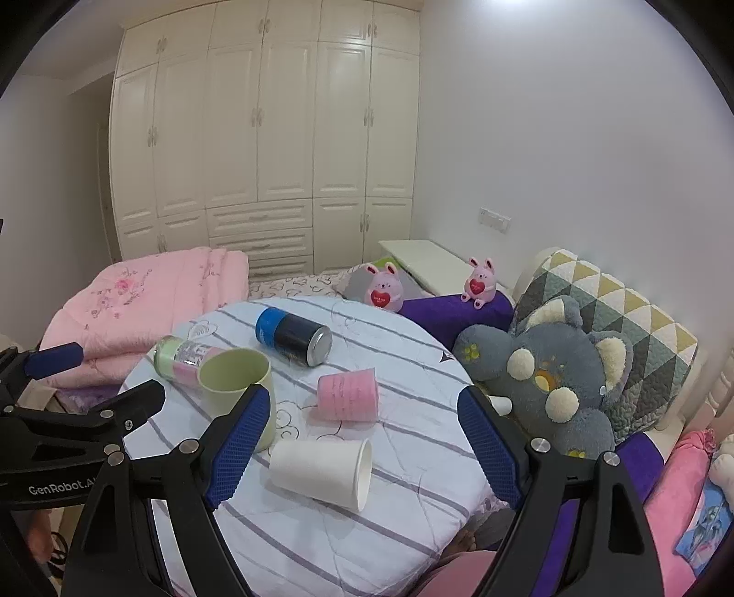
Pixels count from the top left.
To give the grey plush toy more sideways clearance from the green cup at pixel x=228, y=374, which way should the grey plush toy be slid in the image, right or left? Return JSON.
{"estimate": "right"}
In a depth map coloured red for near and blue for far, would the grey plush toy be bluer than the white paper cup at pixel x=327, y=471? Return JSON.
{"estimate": "yes"}
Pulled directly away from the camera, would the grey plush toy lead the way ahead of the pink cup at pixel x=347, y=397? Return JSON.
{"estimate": "yes"}
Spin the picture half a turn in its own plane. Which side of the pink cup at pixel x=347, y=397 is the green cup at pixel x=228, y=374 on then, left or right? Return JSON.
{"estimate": "right"}
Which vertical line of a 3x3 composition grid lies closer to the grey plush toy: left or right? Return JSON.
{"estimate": "right"}
